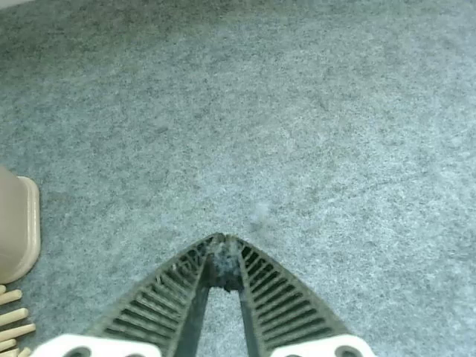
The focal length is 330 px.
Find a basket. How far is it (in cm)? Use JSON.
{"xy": [15, 223], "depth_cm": 19.6}
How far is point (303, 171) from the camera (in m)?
0.223
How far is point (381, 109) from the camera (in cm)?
24.5
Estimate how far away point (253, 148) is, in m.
0.234
